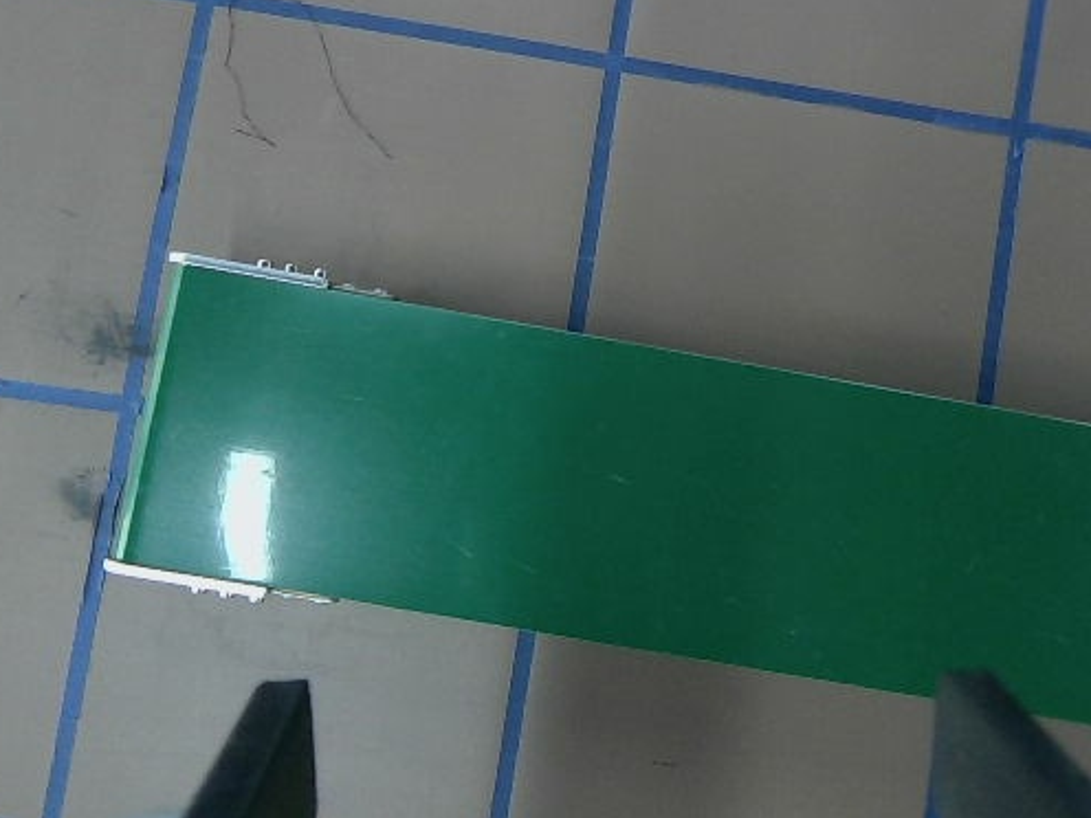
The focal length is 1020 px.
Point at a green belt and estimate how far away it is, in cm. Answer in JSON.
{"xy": [663, 509], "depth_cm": 50.8}
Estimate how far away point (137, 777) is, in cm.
55.3
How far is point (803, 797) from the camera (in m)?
0.565
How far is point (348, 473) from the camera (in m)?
0.505
